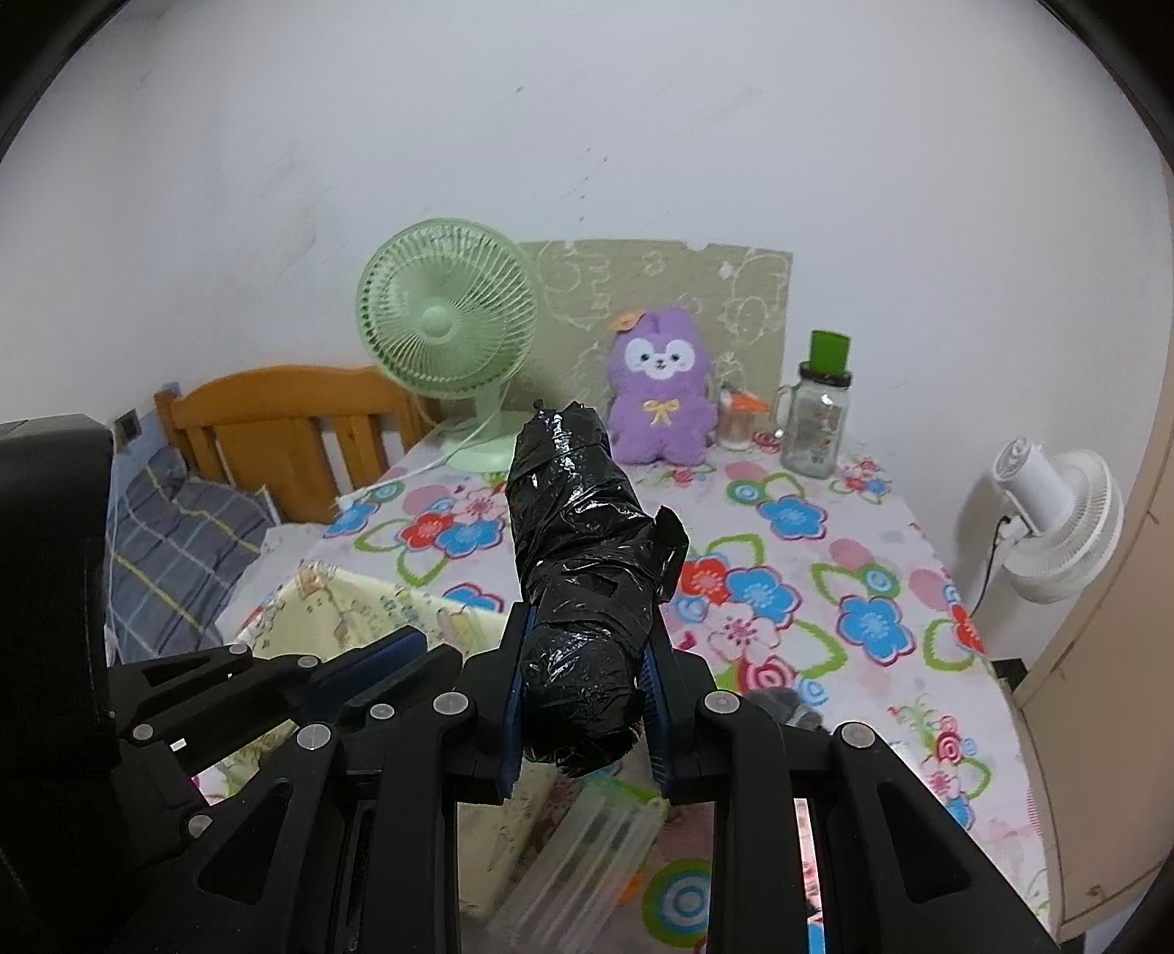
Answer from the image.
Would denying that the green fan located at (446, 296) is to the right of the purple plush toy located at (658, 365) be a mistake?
No
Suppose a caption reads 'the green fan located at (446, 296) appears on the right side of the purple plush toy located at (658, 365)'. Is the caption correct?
No
